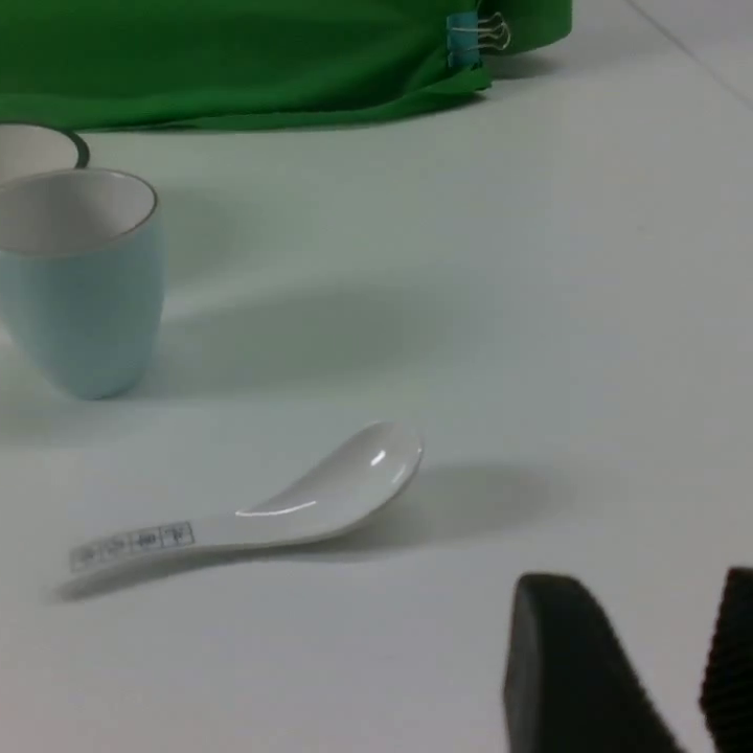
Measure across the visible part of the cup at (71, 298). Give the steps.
Physical size ~ 9.2 cm
Edge pixels: (57, 171), (83, 398)
Size in pixels = sqrt((83 - 57)**2 + (398 - 171)**2) = 228 px
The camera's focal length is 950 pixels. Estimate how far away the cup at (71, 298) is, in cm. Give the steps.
Distance from the camera = focal length * physical size / size in pixels = 950 * 9.2 / 228 = 38.3 cm
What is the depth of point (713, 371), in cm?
38.3
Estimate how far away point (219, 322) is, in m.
0.435
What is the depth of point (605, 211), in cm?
49.7
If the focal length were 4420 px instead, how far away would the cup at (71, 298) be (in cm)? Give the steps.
Distance from the camera = focal length * physical size / size in pixels = 4420 * 9.2 / 228 = 178.4 cm
